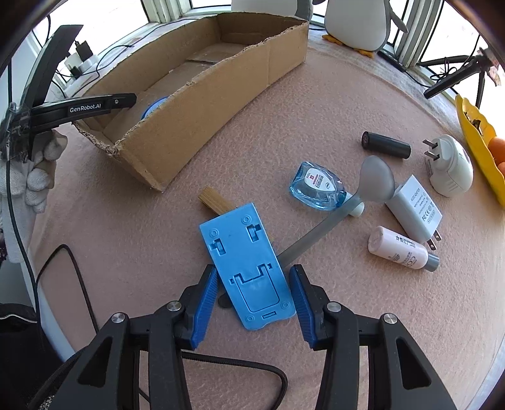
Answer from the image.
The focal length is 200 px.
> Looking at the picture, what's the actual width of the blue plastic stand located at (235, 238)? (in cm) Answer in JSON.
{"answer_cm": 3.6}
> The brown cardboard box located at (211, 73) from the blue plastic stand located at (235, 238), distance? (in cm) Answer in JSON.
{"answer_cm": 11.1}
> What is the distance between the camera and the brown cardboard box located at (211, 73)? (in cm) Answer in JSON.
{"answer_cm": 10.0}
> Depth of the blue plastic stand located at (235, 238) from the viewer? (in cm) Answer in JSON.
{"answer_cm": 11.7}
